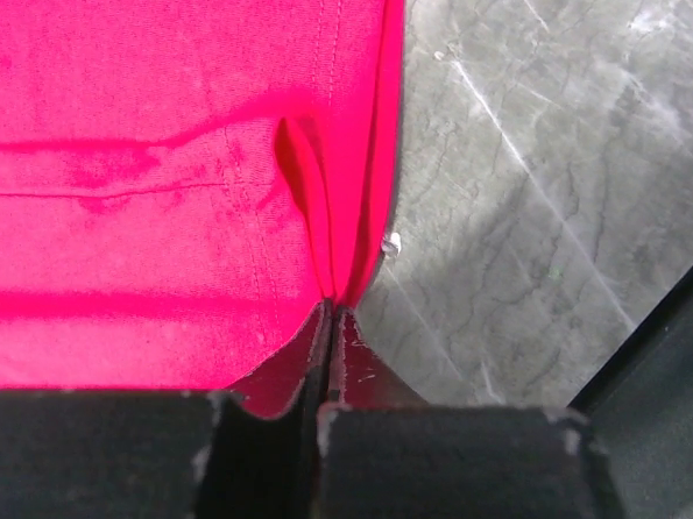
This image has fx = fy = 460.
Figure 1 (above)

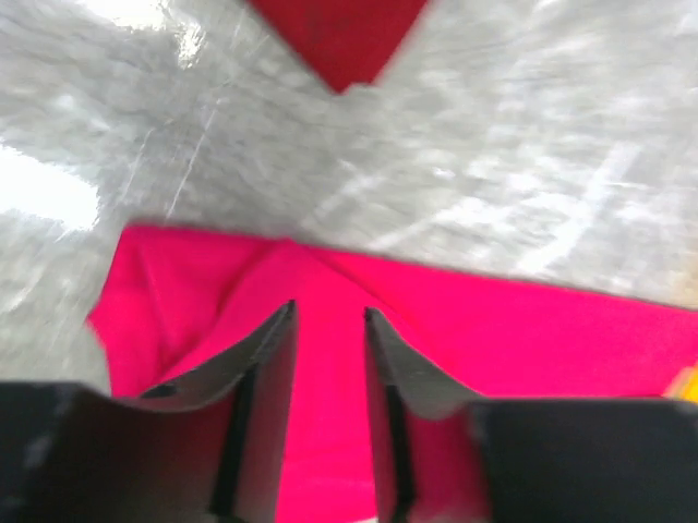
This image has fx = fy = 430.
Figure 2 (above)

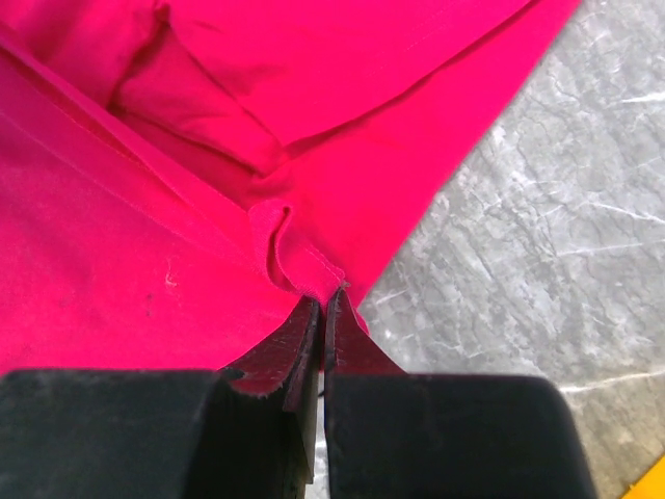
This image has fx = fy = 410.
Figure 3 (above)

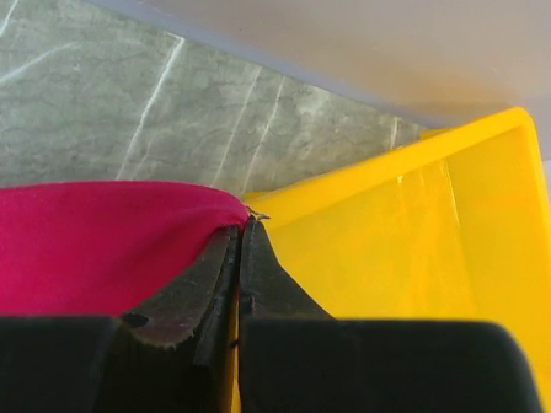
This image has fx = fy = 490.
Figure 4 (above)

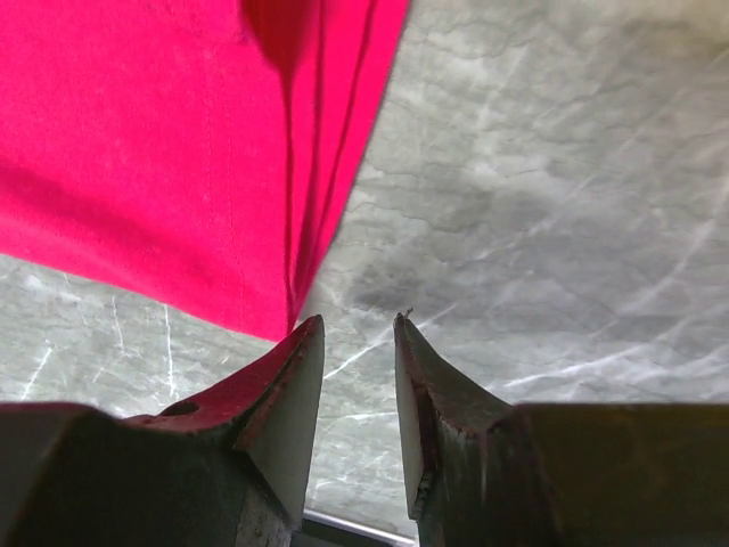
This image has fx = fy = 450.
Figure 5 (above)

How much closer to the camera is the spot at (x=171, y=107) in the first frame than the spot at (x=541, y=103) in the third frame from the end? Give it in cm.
4.4 cm
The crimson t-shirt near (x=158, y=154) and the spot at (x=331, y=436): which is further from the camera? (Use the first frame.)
The crimson t-shirt near (x=158, y=154)
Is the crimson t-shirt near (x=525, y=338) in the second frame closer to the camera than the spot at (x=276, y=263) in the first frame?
Nope
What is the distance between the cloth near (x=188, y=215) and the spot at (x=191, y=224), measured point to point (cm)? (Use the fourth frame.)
0.3 cm
